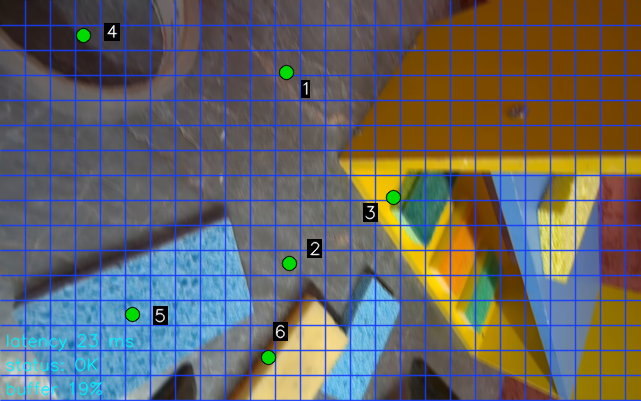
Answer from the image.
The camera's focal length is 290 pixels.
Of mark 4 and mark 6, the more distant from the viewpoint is mark 6.
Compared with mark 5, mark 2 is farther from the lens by ninety-four millimetres.
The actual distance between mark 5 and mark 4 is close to one hundred forty-nine millimetres.
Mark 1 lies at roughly two hundred thirty-eight millimetres from the camera.
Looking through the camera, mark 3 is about three hundred thirty-one millimetres away.
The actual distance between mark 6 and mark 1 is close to two hundred twenty-two millimetres.
